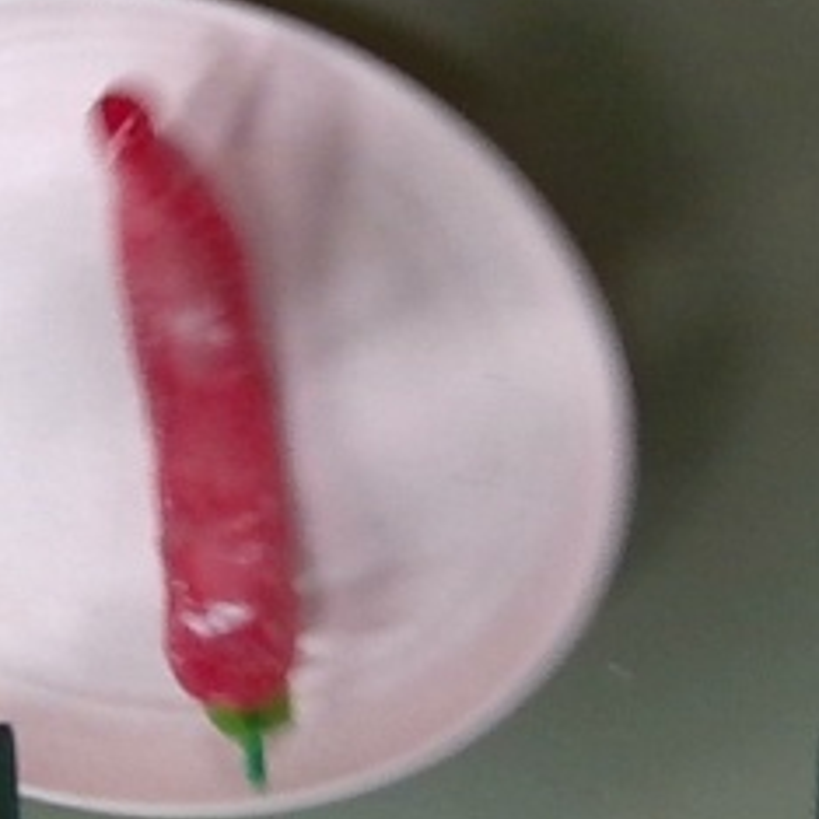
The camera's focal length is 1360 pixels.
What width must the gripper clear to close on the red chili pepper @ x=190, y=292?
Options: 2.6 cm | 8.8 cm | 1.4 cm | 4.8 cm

2.6 cm

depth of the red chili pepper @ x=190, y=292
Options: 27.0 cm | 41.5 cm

27.0 cm

